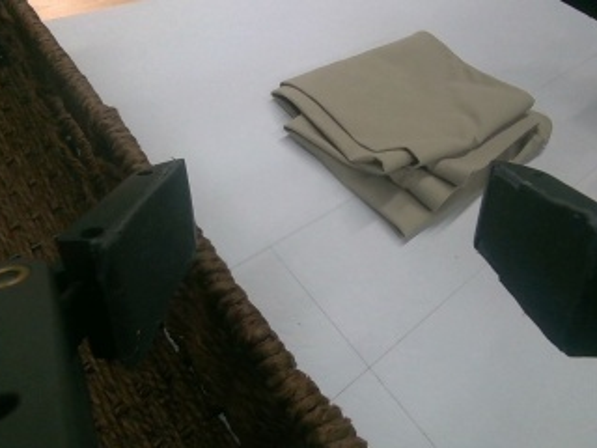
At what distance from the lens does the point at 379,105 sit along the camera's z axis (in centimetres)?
31.9

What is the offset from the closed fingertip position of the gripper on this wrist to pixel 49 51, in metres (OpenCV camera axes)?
(-0.106, -0.064, 0.054)

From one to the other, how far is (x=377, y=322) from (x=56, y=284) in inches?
7.48

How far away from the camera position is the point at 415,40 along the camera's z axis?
0.365m

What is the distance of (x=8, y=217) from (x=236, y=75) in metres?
0.202

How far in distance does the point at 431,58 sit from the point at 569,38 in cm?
25.1

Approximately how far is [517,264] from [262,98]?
0.280 metres

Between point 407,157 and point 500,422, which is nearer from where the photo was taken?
point 500,422

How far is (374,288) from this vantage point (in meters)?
0.245

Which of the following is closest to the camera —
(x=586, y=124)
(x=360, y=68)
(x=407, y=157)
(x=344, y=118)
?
(x=407, y=157)

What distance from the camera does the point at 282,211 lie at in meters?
0.270

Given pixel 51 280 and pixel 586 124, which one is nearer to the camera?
pixel 51 280

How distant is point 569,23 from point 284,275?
0.512 metres

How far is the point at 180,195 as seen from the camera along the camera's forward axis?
99 millimetres

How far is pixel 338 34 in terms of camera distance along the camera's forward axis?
1.340 feet

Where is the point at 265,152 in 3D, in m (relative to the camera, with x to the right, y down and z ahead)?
(-0.024, -0.053, 0.299)

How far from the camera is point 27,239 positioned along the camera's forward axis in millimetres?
228

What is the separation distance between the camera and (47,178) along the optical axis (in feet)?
0.835

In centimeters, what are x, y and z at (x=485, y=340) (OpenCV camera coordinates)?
(11.0, 6.9, 23.5)

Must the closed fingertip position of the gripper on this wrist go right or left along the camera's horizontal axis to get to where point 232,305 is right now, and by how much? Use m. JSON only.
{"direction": "left", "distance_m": 0.024}

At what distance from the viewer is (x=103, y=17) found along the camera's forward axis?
0.374 meters

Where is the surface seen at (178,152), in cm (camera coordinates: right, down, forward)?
(-8.5, -5.1, 28.9)

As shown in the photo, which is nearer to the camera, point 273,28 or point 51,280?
point 51,280

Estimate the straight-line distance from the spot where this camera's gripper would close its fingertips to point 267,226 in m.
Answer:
0.156

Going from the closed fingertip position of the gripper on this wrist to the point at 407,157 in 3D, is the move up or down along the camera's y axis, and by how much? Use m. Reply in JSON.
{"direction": "up", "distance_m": 0.038}

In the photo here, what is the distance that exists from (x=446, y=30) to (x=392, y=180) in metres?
0.269

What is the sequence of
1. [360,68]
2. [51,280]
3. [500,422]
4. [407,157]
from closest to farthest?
1. [51,280]
2. [500,422]
3. [407,157]
4. [360,68]
